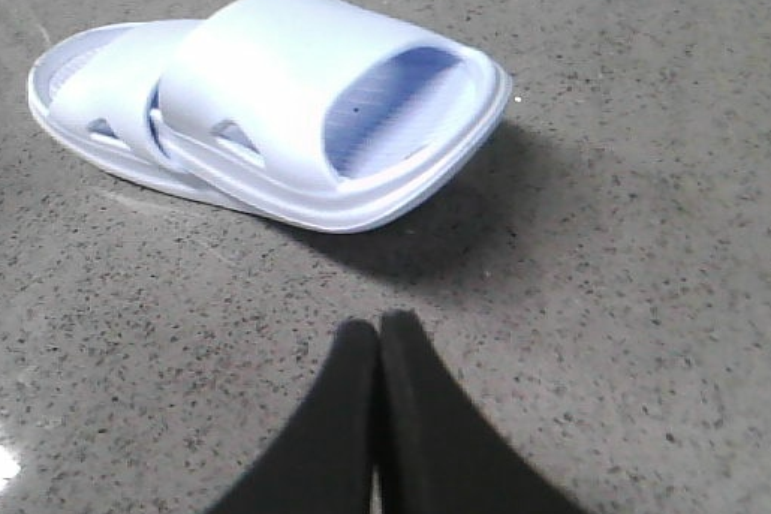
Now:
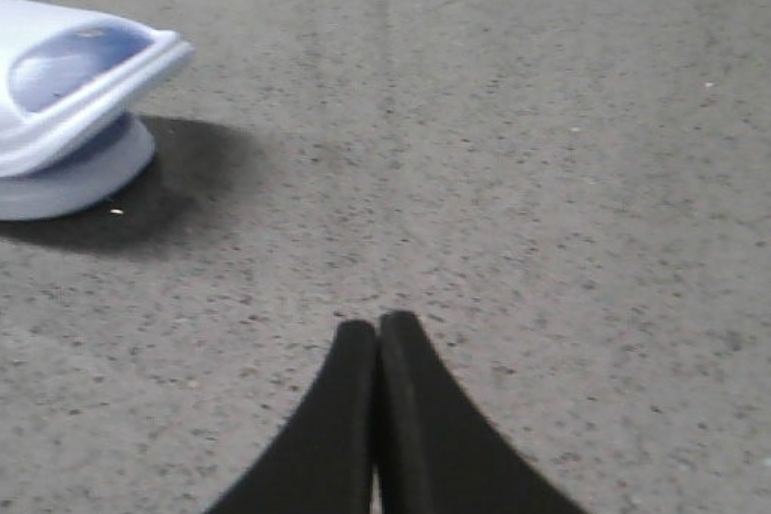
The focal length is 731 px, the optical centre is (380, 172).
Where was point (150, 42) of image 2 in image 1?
[465, 69]
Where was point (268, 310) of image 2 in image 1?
[585, 411]
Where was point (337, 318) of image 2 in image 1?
[670, 444]
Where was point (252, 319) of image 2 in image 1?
[566, 419]
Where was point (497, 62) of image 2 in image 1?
out of view
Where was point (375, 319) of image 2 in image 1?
[718, 459]
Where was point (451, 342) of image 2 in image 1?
out of view
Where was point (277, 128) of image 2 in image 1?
[586, 139]
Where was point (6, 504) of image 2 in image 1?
out of view
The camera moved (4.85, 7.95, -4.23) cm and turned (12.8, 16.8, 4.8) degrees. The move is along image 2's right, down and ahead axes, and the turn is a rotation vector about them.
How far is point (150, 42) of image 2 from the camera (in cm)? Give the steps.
Same point in image 1: (465, 69)
Lens distortion: small
Corrected for the turn = (465, 69) rotated by (-12.8, -16.8, -4.8) degrees = (246, 236)
Shift in y = 236 − 42 = 194 px
Pixels from centre = 236 − 172 = 64 px
Depth = (focal length × move down − pixels from centre × move ahead) ÷ shift = (731 × 7.95 − 64 × (-4.23)) ÷ 194 = (5811.45 − (-270.72)) ÷ 194 = 6082.17 ÷ 194 = 31.4 cm
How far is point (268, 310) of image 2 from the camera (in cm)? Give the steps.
Same point in image 1: (585, 411)
Lens distortion: small
Corrected for the turn = (585, 411) rotated by (-12.8, -16.8, -4.8) degrees = (401, 584)
Shift in y = 584 − 310 = 274 px
Pixels from centre = 584 − 172 = 412 px
Depth = (focal length × move down − pixels from centre × move ahead) ÷ shift = (731 × 7.95 − 412 × (-4.23)) ÷ 274 = (5811.45 − (-1742.76)) ÷ 274 = 7554.21 ÷ 274 = 27.6 cm
